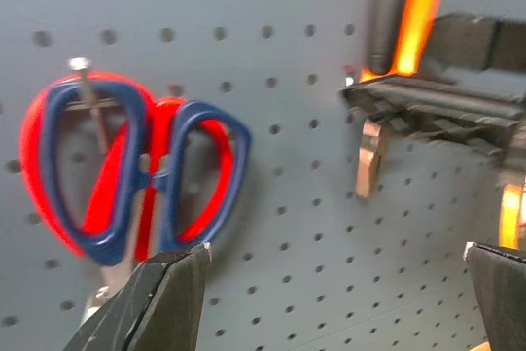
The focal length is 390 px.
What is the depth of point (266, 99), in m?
0.206
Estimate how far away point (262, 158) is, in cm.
21.8
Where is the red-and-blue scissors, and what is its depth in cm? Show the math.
Position in the image: (157, 124)
Opposite edges: (98, 262), (151, 95)
Size in the image = √((151 - 98)² + (262 - 95)²) = 175 px
Physical size ≈ 7.8 cm
Depth = focal length × physical size / size in the image = 390 × 7.8 / 175 = 17.4 cm
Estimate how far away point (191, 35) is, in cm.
18.0
